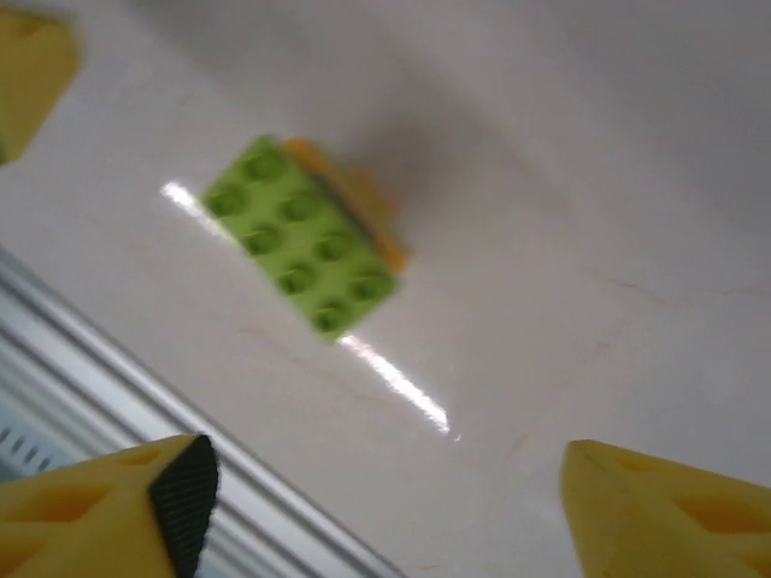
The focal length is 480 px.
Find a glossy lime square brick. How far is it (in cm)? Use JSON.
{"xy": [319, 259], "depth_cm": 14.5}
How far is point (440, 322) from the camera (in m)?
0.26
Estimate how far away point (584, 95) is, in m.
0.22
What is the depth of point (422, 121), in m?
0.23
